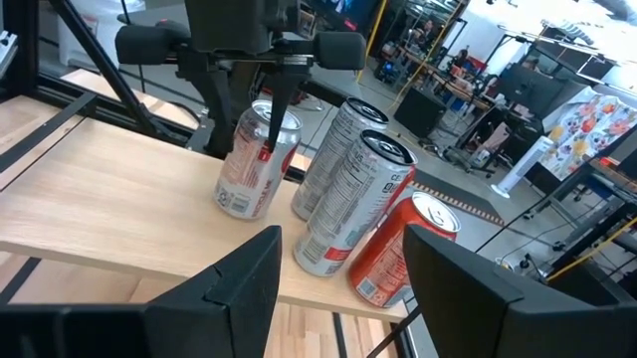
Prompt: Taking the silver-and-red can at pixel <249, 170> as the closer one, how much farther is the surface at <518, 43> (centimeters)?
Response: 375.9 centimeters

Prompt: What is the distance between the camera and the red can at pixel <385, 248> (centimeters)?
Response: 32.0 centimeters

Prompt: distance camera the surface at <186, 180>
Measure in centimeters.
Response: 37.5 centimeters

